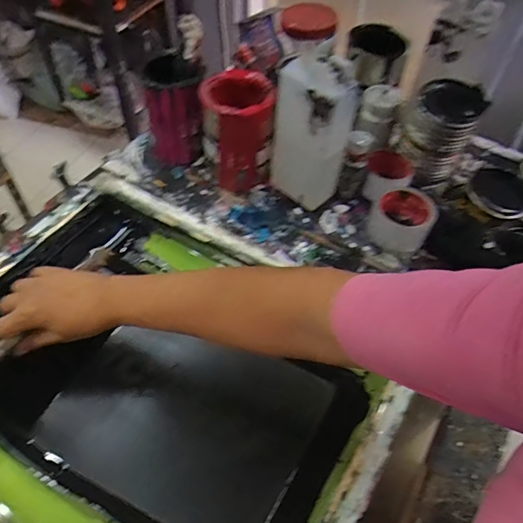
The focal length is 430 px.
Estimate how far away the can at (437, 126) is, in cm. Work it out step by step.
Edge pixels: (475, 84), (417, 187)
True size ≈ 19.1 cm
Size in pixels = √((475 − 417)² + (187 − 84)²) = 118 px
Depth = focal length × true size ÷ size in pixels = 430 × 19.1 ÷ 118 = 69.6 cm
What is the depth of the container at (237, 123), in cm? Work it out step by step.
Edge pixels: (237, 68), (237, 194)
True size ≈ 20.0 cm
Size in pixels = 194 − 68 = 126 px
Depth = focal length × true size ÷ size in pixels = 430 × 20.0 ÷ 126 = 68.3 cm
